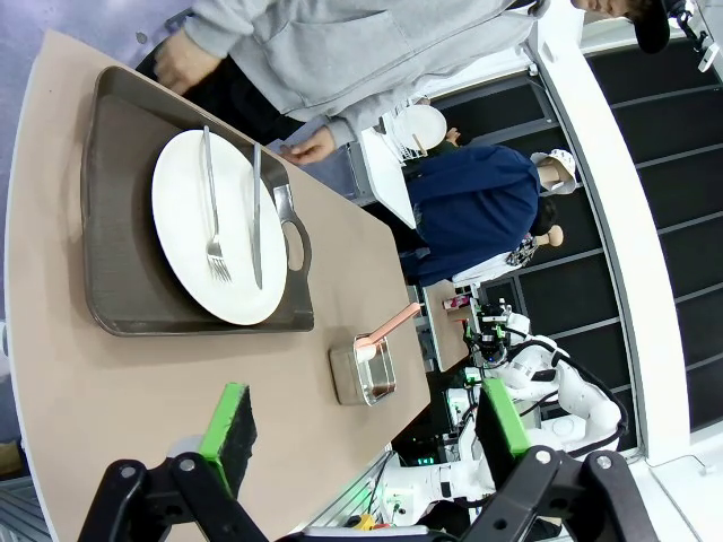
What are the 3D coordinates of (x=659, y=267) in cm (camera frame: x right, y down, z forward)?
(293.2, -10.1, 329.2)

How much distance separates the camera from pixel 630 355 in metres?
3.526

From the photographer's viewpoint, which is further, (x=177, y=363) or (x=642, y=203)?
(x=642, y=203)

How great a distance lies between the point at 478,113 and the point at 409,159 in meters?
2.511

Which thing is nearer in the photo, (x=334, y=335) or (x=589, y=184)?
(x=334, y=335)

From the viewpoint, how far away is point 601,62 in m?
3.431

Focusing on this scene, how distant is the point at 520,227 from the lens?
1.826m

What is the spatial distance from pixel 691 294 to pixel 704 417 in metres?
1.349

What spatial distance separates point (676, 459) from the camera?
3.118 m

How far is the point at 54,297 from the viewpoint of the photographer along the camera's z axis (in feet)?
0.893

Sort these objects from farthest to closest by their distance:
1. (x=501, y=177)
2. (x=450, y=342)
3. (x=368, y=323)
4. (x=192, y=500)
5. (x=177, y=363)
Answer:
(x=450, y=342) > (x=501, y=177) > (x=368, y=323) > (x=177, y=363) > (x=192, y=500)

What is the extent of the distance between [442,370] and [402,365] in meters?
1.160

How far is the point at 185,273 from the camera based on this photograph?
405 mm

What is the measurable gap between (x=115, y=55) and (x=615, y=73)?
4426mm

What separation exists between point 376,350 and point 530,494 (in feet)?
2.475

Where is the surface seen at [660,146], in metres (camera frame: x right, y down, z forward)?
(3.046, -1.334, 3.239)

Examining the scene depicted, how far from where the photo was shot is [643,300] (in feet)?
11.043

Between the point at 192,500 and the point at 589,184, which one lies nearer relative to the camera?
the point at 192,500

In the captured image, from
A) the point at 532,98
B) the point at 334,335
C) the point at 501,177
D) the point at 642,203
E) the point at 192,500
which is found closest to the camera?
the point at 192,500

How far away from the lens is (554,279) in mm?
3866

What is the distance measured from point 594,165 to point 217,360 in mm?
4146

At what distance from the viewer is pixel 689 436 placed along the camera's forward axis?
3.096 meters

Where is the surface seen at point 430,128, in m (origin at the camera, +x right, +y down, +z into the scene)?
(0.377, -0.803, 2.092)
